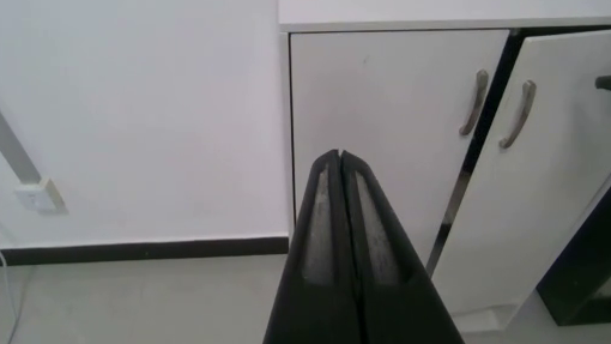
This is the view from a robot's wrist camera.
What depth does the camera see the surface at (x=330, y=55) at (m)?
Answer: Around 0.430 meters.
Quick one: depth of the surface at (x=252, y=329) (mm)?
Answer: Its depth is about 963 millimeters.
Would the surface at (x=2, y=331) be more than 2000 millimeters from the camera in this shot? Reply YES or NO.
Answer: NO
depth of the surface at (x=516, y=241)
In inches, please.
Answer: 27.5 inches.
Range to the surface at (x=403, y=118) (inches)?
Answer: It's about 19.6 inches away.
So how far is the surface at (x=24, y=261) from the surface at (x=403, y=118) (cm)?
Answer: The distance is about 110.1 centimeters.
